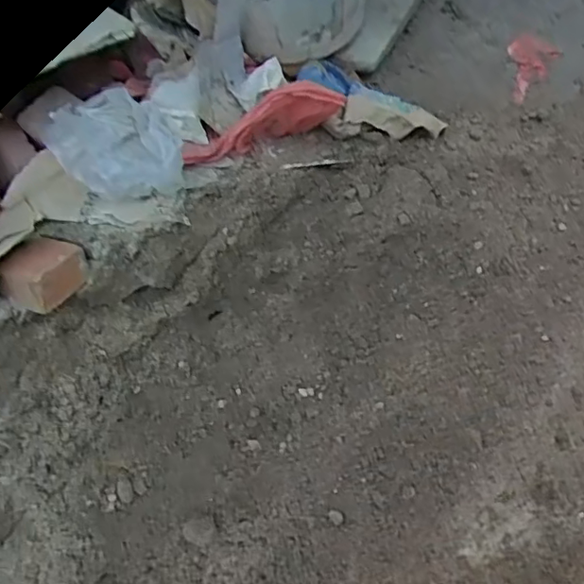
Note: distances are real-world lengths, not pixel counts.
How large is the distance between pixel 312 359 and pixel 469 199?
0.339m

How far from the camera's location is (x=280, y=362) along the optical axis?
2.850 ft

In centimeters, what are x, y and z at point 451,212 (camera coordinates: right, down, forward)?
(23.3, -11.7, 87.0)

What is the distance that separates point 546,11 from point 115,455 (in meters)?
1.127

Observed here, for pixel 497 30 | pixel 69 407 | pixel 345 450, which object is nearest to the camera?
pixel 69 407

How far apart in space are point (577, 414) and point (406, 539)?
0.886 ft

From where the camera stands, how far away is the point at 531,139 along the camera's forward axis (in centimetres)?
104.5

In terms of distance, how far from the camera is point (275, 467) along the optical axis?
798mm

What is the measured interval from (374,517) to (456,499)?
10.4 cm

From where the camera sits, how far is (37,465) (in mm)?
707

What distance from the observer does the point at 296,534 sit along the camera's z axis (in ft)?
2.406

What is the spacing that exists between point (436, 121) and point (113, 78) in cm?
50.5

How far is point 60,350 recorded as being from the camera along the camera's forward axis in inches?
27.93

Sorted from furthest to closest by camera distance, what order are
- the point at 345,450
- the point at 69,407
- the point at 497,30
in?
the point at 497,30, the point at 345,450, the point at 69,407

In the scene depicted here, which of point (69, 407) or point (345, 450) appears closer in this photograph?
point (69, 407)

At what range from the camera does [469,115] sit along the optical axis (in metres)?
1.031

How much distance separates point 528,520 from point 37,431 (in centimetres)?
59.7

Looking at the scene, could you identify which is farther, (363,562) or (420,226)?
(420,226)

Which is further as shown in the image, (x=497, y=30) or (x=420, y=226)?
(x=497, y=30)

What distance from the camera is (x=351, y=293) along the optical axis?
0.866m

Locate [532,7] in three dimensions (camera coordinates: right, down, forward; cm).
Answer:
(47.1, -55.8, 116.4)

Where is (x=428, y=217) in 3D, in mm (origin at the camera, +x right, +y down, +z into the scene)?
(195, -106, 850)

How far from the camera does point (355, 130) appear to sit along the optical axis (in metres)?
0.884
